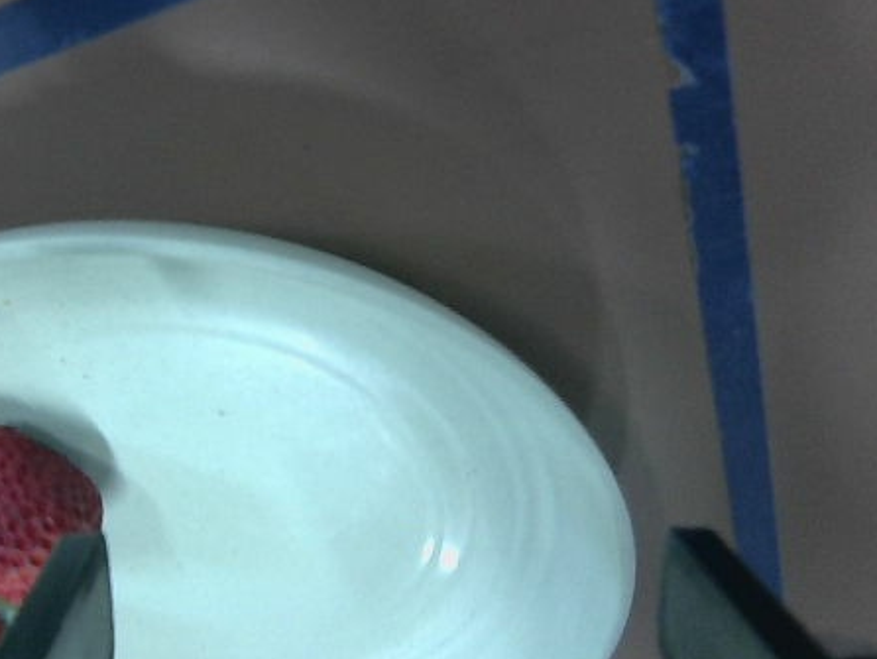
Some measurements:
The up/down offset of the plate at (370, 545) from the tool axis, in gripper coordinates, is 27 millimeters down.
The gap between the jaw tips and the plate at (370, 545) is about 65 millimeters.
